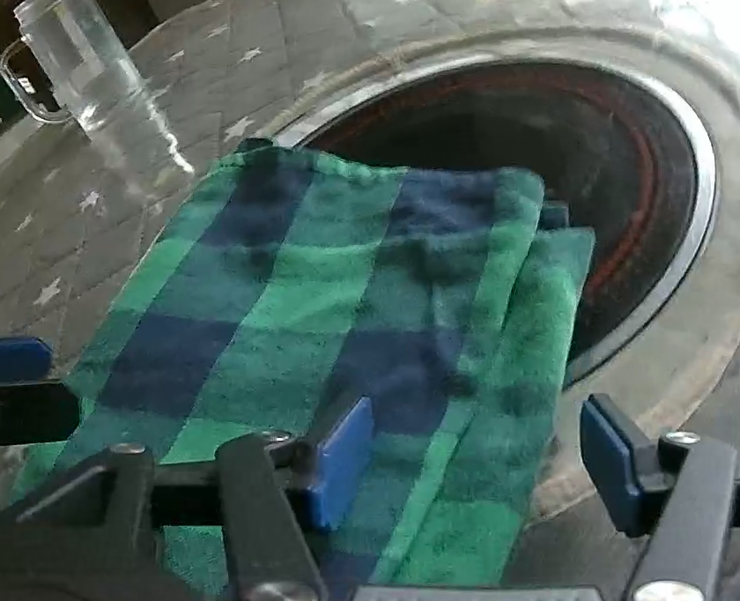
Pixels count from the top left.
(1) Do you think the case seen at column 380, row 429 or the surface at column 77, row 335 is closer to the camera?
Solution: This photo doesn't show any case.
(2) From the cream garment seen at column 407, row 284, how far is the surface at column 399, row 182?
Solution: This photo doesn't show any cream garment.
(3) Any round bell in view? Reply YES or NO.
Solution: NO
